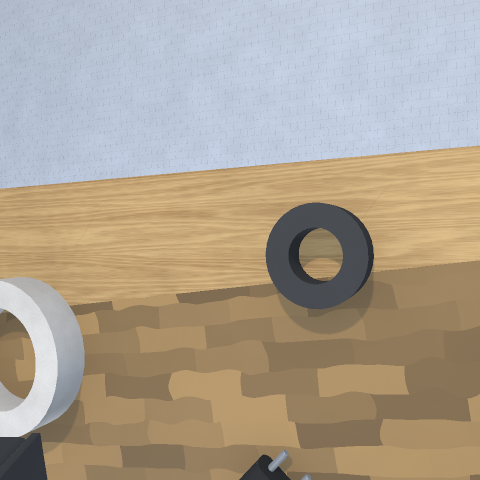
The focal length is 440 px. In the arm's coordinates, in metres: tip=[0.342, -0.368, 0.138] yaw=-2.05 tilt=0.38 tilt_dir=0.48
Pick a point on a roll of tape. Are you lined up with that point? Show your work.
Roll of tape: pixel (290, 263)
Spot straight below the gripper: (395, 315)
Offset right in the picture: about -0.057 m
Offset up in the picture: about 0.030 m
Picture right, in the arm's axes = (cos(yaw), sin(yaw)) = (cos(-2.05), sin(-2.05)) = (-0.461, -0.887)
Picture up, in the arm's axes = (-sin(yaw), cos(yaw)) = (0.887, -0.461)
Move = offset right * picture right + offset up * picture up = -0.057 * (-0.461, -0.887) + 0.030 * (0.887, -0.461) = (0.053, 0.037) m
Target = tip + move = (0.342, -0.368) + (0.053, 0.037) = (0.395, -0.331) m
Distance to move = sqrt(0.053^2 + 0.037^2) = 0.065 m
Lined up (within 0.02 m)? 0.065 >= 0.02, so no
